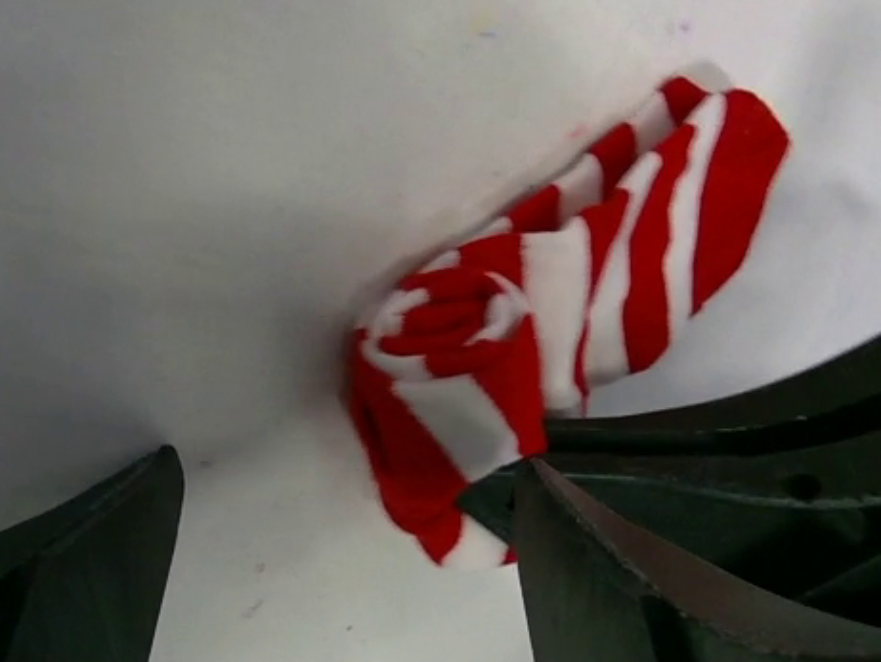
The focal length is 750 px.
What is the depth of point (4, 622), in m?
0.08
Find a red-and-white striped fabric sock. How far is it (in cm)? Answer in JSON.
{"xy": [578, 286], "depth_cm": 18.5}
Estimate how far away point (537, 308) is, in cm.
17.9
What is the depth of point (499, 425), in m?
0.16
